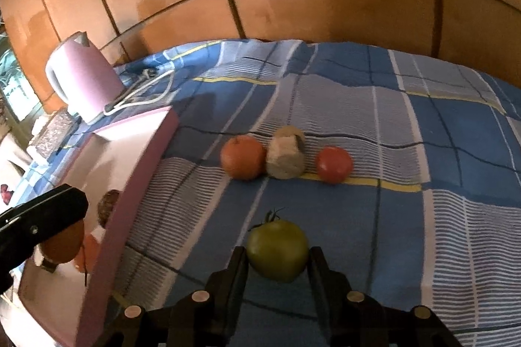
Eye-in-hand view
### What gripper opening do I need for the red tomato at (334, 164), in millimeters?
Around 29mm, I'd say.

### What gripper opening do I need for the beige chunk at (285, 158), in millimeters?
Around 29mm, I'd say.

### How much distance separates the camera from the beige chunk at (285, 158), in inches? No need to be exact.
About 7in.

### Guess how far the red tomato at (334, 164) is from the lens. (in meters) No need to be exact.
Approximately 0.17m.

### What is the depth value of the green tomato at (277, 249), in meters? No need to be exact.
The depth is 0.11m.

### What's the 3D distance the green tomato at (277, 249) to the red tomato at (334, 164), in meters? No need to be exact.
That's roughly 0.09m.

